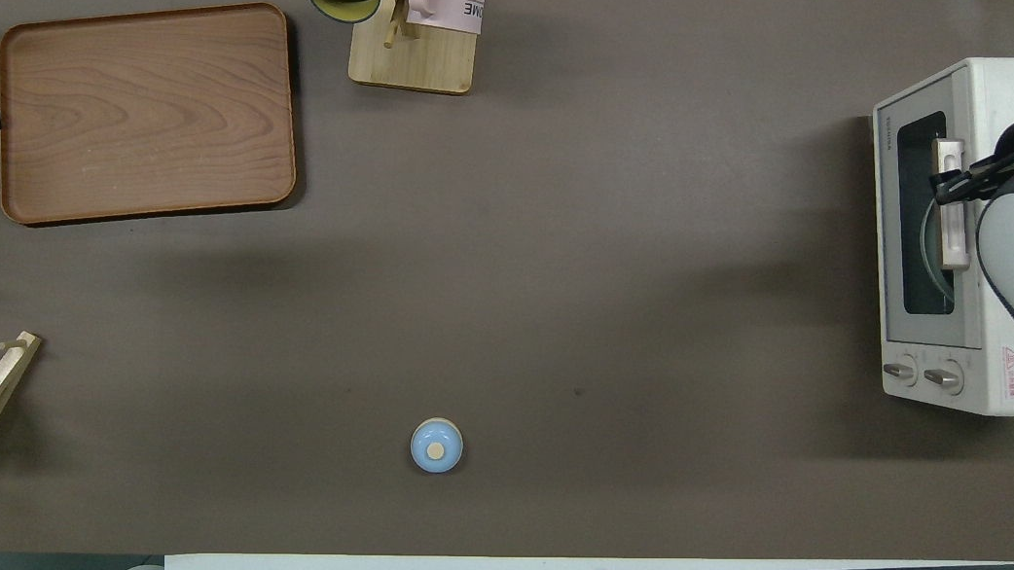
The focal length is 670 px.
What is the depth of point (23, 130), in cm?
85.6
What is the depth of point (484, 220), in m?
0.853
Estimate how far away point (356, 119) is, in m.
0.873
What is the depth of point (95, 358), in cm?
83.8
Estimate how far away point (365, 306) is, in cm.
84.6
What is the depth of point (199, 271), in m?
0.845
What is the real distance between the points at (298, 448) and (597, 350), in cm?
39.4
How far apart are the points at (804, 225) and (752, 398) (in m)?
0.230
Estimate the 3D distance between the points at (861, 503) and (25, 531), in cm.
102.8
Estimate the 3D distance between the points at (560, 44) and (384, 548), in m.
0.677
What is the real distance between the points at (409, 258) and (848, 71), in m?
0.626
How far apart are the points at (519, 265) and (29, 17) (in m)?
0.719
